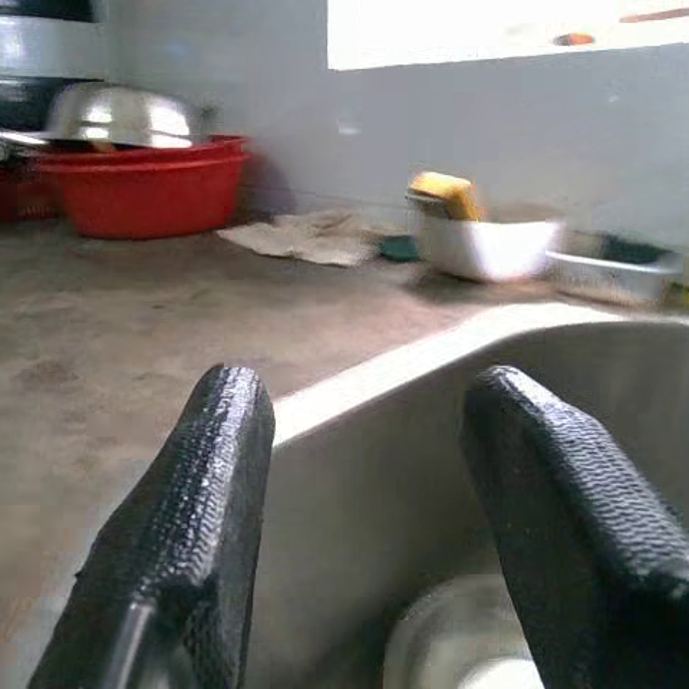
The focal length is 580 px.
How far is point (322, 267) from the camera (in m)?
0.563
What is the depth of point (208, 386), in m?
0.090
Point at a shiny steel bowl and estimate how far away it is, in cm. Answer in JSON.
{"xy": [94, 111], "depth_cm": 67.3}
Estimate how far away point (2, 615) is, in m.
0.173
